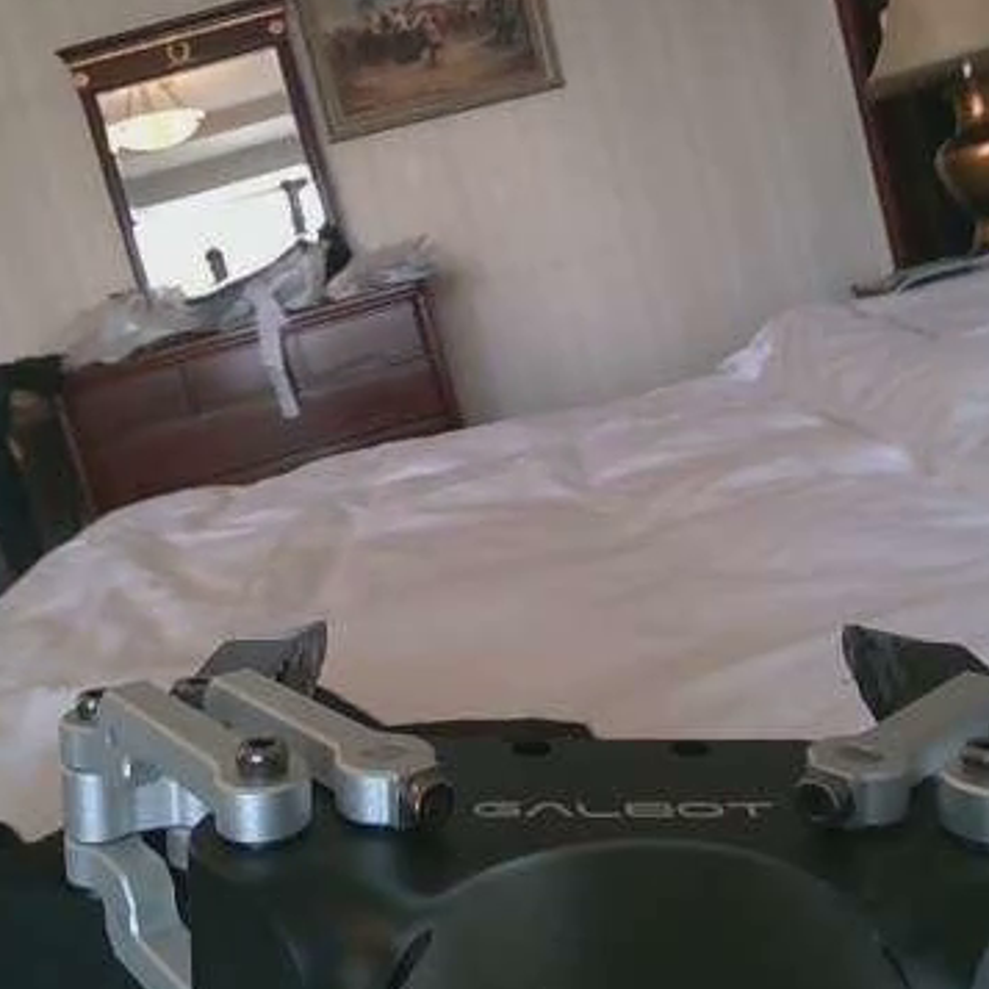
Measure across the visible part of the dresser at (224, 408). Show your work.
Real span ≈ 113.6 cm
Endpoints: (73, 447), (440, 353)
Apparent span = √((440 - 73)² + (447 - 353)²) = 379 px
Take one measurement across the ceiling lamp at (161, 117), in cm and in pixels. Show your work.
Real span ≈ 26.8 cm
Endpoints: (120, 117), (203, 117)
Apparent span = 203 - 120 = 83 px
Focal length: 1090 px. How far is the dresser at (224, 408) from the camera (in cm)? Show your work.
Depth = focal length · real span / apparent span = 1090 · 113.6 / 379 = 326.7 cm
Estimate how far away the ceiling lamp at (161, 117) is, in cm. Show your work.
Depth = focal length · real span / apparent span = 1090 · 26.8 / 83 = 352.0 cm
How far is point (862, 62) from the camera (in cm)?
356.0
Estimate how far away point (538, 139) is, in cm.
363.4
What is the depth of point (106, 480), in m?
3.251
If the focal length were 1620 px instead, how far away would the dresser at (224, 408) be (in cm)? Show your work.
Depth = focal length · real span / apparent span = 1620 · 113.6 / 379 = 485.6 cm
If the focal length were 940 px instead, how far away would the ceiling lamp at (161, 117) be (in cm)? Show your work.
Depth = focal length · real span / apparent span = 940 · 26.8 / 83 = 303.5 cm
